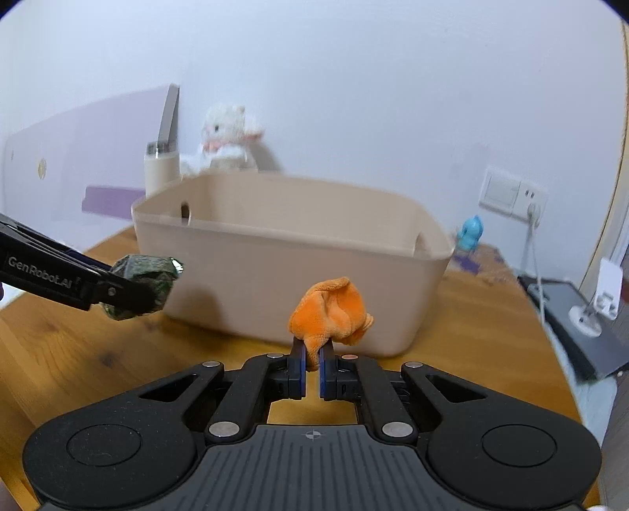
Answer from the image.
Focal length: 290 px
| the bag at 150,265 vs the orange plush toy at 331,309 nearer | The orange plush toy |
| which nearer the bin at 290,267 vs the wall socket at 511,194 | The bin |
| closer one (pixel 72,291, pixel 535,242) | Pixel 72,291 |
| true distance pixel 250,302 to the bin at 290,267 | 0.050 meters |
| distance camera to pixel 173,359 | 0.242 meters |
